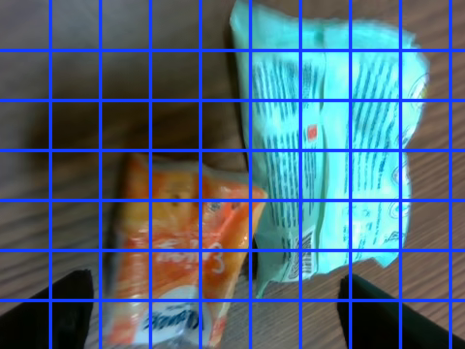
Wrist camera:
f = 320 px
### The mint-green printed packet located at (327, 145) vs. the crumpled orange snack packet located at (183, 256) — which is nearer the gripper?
crumpled orange snack packet

